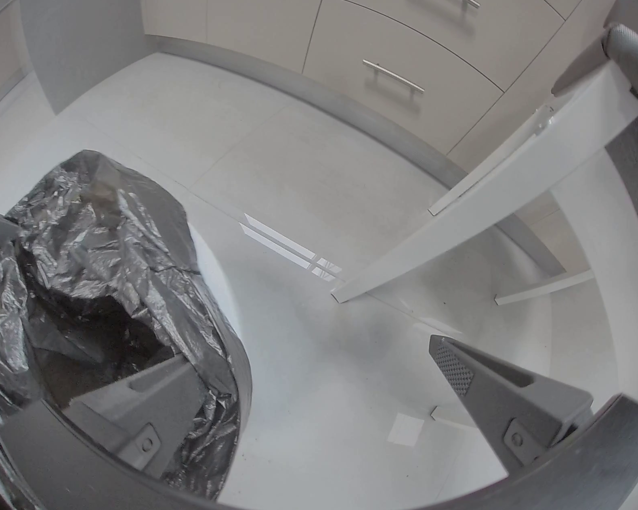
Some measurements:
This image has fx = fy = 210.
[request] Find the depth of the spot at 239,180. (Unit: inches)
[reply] 16.4 in.
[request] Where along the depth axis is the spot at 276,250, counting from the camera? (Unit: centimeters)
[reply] 38.8 cm.
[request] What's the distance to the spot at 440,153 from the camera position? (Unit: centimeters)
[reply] 50.1 cm.
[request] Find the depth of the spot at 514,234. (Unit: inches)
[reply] 22.2 in.
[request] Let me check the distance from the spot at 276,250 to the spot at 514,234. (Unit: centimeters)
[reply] 79.5 cm.
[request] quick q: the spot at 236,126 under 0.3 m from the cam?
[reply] No.
